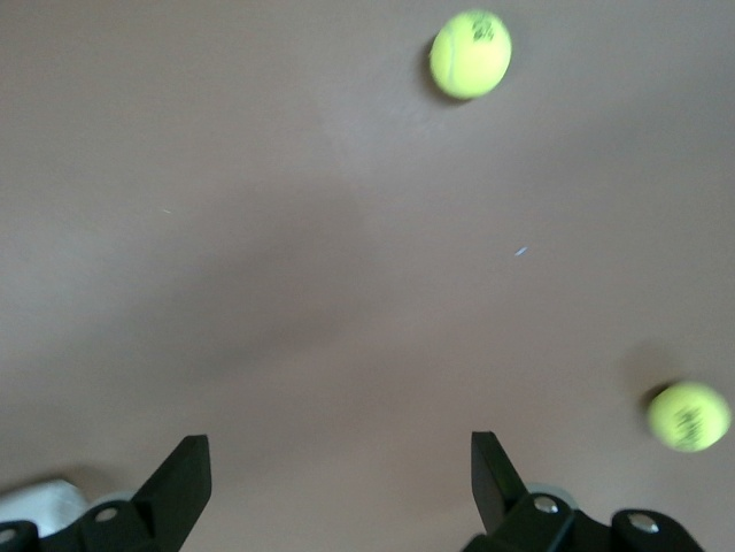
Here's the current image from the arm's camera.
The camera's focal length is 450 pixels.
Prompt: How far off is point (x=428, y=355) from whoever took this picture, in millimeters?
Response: Roughly 496mm.

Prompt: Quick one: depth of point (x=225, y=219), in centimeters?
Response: Roughly 44.2cm.

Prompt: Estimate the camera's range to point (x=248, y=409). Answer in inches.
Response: Roughly 19.6in.

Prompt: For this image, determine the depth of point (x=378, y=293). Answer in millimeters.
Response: Roughly 473mm.

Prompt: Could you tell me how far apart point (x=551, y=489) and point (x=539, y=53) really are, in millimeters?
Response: Roughly 503mm.

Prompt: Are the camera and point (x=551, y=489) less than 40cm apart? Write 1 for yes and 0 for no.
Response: 0

